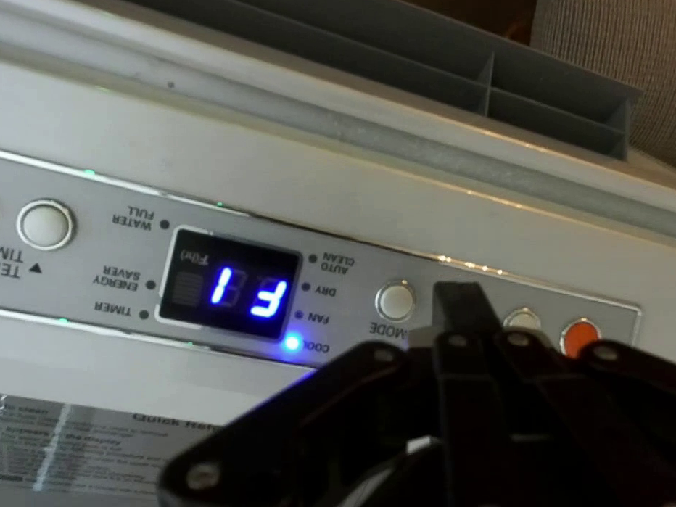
Q: What distance separates the grey control strip @ 85,246 from the glowing blue light @ 291,342?
Options: 176 millimeters | 73 millimeters | 113 millimeters
A: 73 millimeters
Q: Estimate how far from the lens the grey control strip @ 85,246 is.
Options: 167 millimeters | 115 millimeters | 79 millimeters
A: 167 millimeters
Q: How far do you reckon the display @ 230,283 is from the white MODE button @ 394,302?
Options: 58 millimeters | 102 millimeters
A: 58 millimeters
Q: How far away from the viewer does the glowing blue light @ 291,342 sit?
Options: 186 millimeters | 89 millimeters | 42 millimeters
A: 186 millimeters
Q: Quick check: width of the white MODE button @ 394,302?
A: 14 millimeters.
